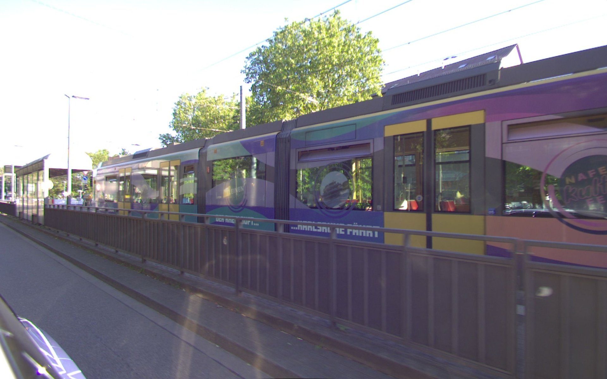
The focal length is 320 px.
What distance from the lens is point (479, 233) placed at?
4.39m

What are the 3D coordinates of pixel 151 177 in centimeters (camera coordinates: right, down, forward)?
(-541, -37, 1160)

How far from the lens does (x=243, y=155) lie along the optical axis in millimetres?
8048

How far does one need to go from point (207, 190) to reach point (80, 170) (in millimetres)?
9102

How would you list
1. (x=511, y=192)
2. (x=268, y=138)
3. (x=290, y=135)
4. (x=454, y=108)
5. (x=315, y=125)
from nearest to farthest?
(x=511, y=192) < (x=454, y=108) < (x=315, y=125) < (x=290, y=135) < (x=268, y=138)

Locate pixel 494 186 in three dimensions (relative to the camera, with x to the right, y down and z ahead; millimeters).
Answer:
(2636, -21, 4246)

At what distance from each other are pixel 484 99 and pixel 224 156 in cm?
622

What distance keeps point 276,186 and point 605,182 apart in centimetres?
540

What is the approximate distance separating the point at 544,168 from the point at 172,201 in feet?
32.4

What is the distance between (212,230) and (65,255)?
3401mm

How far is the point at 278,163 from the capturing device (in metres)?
7.11

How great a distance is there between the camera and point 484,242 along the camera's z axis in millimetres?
4329

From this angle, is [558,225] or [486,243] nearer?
[558,225]

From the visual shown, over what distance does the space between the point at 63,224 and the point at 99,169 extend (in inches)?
286

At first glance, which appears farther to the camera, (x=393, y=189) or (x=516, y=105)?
(x=393, y=189)

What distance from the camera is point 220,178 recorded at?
8777mm

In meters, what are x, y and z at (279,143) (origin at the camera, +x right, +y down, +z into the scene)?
(-0.44, -1.00, 7.16)

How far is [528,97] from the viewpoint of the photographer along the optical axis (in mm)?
4055

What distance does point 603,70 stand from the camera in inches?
143

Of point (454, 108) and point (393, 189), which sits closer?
point (454, 108)

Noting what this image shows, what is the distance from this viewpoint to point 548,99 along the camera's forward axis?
392 cm

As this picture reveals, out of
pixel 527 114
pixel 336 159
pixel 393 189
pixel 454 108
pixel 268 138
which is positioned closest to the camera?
pixel 527 114

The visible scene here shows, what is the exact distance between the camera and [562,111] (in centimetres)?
383
